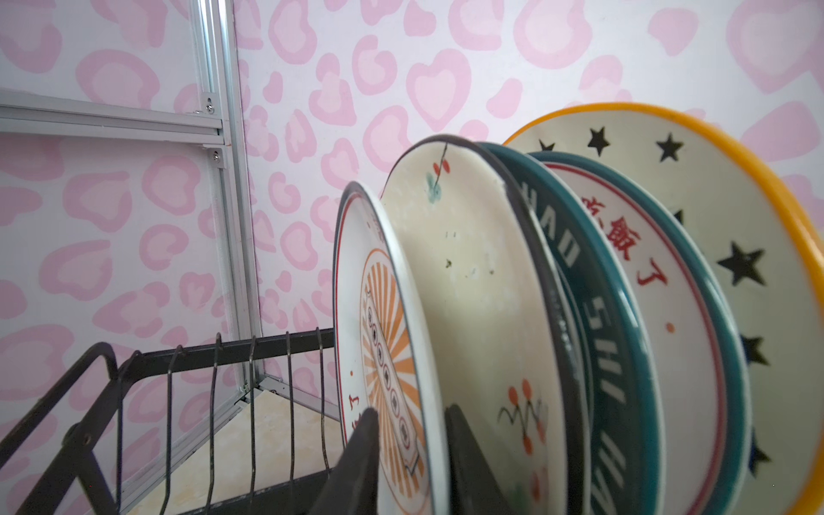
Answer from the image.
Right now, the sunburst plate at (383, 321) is 5.4 centimetres from the gripper tips.
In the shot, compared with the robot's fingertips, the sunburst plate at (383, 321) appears higher.
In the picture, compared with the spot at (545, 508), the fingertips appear higher.
